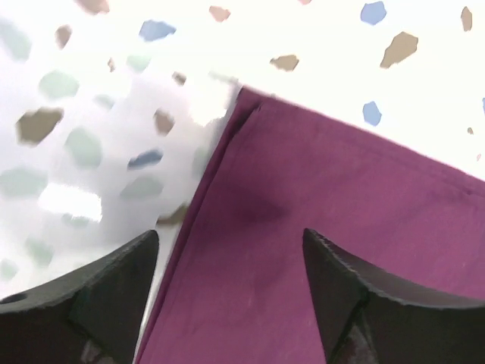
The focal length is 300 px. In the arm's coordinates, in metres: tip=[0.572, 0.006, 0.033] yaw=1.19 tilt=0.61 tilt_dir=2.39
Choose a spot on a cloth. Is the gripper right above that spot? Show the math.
Cloth: pixel (290, 170)
Spot straight below the gripper: (226, 224)
Gap right in the picture ≈ 0.035 m
Gap up in the picture ≈ 0.028 m
Picture right, in the arm's axes = (cos(yaw), sin(yaw)) = (cos(1.19), sin(1.19)) = (0.372, 0.928)
Picture up, in the arm's axes = (-sin(yaw), cos(yaw)) = (-0.928, 0.372)
Move = gap right × picture right + gap up × picture up = 0.035 × (0.372, 0.928) + 0.028 × (-0.928, 0.372) = (-0.013, 0.043) m
New position = tip + move = (0.572, 0.006) + (-0.013, 0.043) = (0.559, 0.049) m
Length of the move = √((-0.013)² + 0.043²) = 0.045 m
Lined up (within 0.02 m)? 0.045 ≥ 0.02, so no
